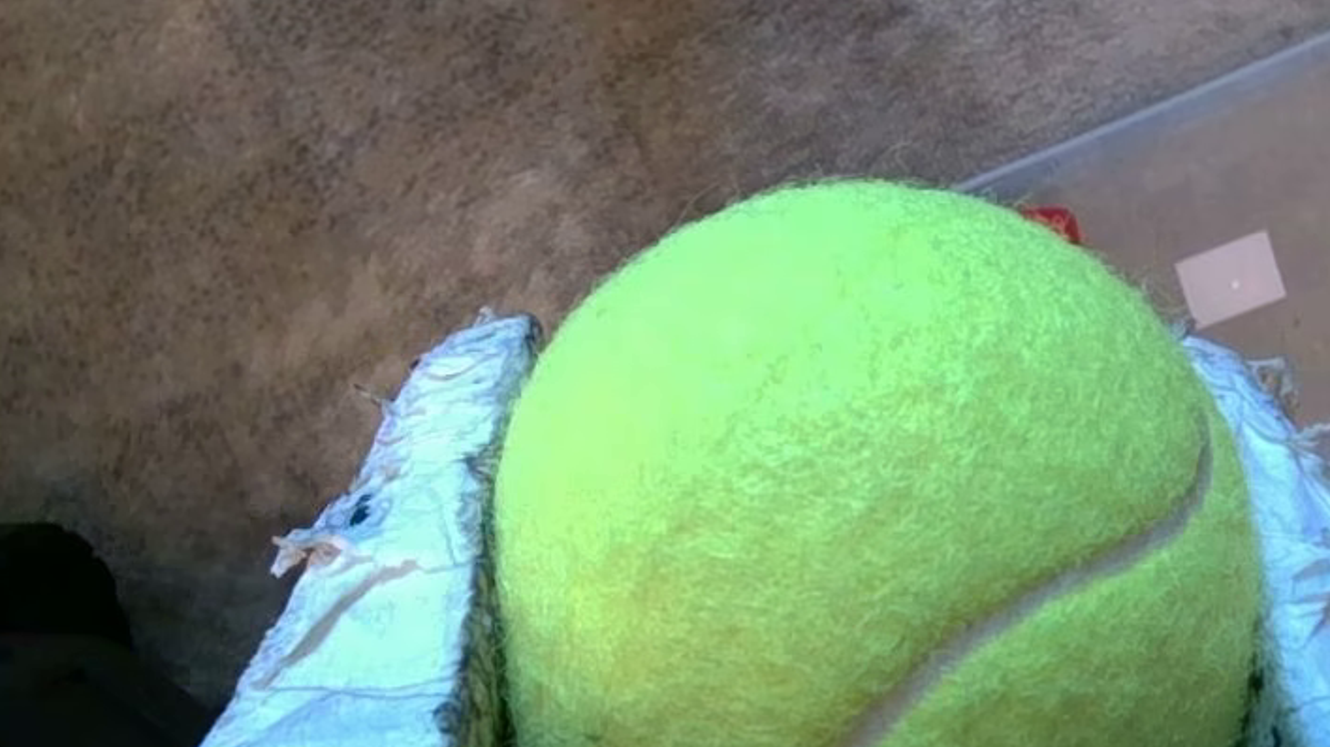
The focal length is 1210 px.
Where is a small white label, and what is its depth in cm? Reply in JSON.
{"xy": [1229, 275], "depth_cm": 51.7}
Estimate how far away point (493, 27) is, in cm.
50.9
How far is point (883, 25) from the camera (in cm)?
50.4
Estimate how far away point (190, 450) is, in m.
0.547
